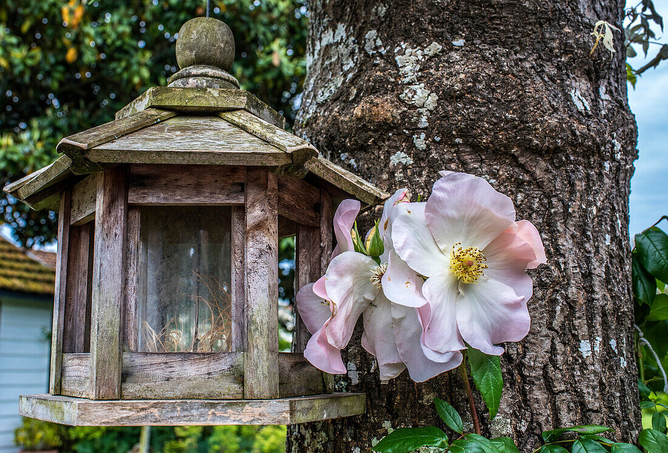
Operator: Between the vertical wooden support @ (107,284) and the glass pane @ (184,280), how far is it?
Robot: 5.1 cm
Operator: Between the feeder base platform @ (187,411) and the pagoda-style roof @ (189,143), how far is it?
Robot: 16.1 cm
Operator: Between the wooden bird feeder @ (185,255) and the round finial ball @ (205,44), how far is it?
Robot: 15.5 cm
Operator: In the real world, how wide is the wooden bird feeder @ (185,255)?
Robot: 26.1 cm
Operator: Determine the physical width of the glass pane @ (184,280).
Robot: 6.0 cm
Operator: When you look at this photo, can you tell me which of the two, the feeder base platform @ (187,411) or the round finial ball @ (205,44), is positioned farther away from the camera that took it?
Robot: the round finial ball
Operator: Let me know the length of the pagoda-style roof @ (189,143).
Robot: 24.3 cm
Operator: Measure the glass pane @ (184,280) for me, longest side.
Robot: 9.6 cm
